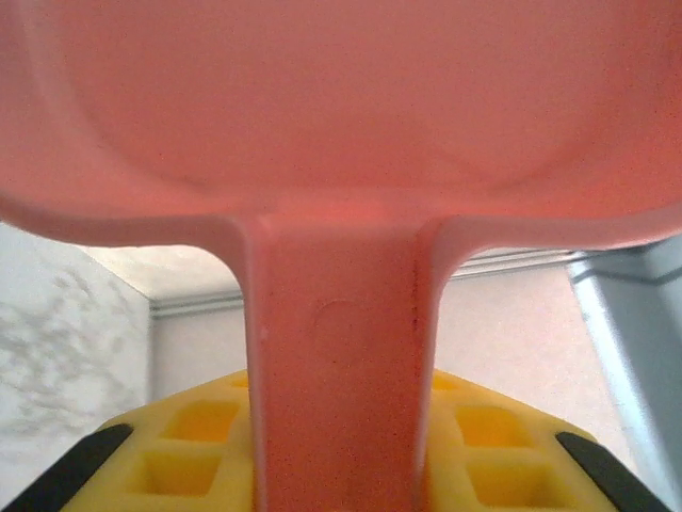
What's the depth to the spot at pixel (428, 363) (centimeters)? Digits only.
6
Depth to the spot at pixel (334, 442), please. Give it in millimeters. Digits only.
59
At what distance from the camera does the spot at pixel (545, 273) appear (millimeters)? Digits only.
913
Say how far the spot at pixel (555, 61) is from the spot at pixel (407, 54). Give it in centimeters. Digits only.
3
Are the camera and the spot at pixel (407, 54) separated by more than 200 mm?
No.
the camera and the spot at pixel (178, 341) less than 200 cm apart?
Yes.
